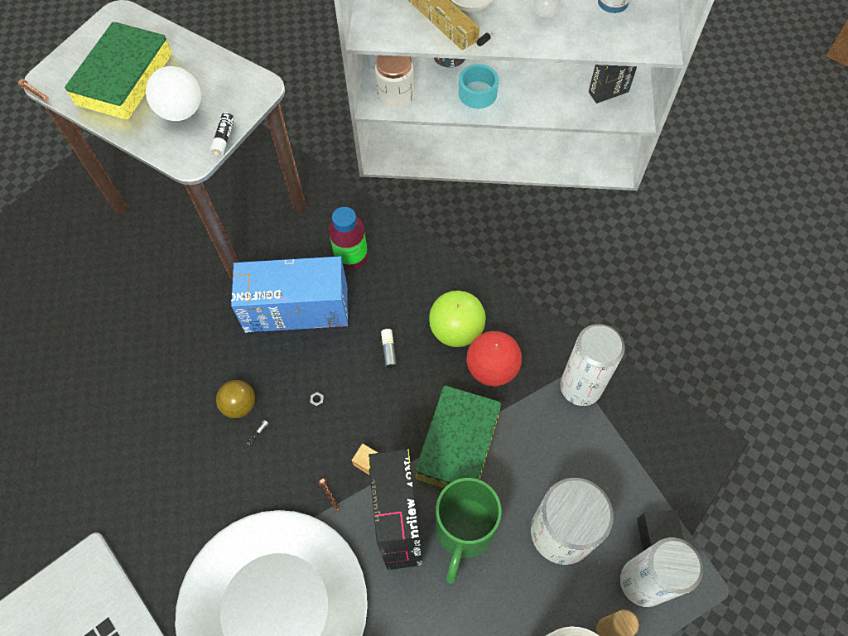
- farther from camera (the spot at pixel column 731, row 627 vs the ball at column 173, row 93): the spot at pixel column 731, row 627
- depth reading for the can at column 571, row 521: 782mm
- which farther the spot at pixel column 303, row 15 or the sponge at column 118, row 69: the spot at pixel column 303, row 15
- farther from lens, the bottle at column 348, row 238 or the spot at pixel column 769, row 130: the spot at pixel column 769, row 130
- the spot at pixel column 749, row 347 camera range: 1746mm
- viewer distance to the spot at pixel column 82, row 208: 1094mm
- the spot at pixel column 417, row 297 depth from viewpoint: 1023mm
